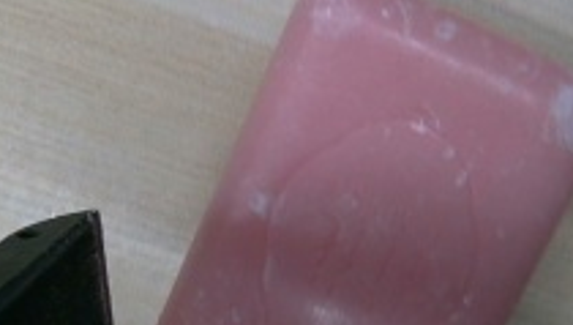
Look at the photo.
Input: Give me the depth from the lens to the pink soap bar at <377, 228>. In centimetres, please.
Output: 9.2 centimetres
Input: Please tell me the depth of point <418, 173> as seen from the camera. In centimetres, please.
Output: 9.0 centimetres
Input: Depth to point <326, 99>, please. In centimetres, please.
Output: 9.2 centimetres
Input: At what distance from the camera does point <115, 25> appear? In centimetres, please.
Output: 12.6 centimetres
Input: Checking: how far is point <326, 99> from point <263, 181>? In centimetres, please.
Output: 1.6 centimetres
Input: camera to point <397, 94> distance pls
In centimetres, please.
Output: 9.0 centimetres
